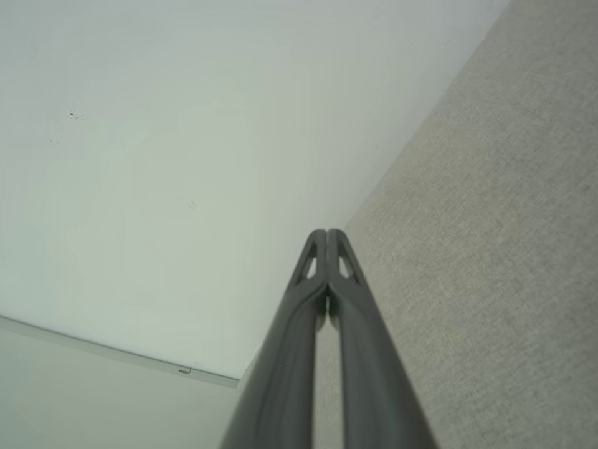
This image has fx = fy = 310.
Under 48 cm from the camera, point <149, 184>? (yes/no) No.
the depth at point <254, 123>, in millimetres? 578 mm, roughly.
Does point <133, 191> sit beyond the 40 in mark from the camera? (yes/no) No.
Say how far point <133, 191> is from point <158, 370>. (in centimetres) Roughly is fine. I get 67 cm.
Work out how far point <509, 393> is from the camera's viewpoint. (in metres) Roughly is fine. Roughly 0.14 m from the viewpoint.
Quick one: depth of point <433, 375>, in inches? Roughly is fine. It's roughly 7 in from the lens.
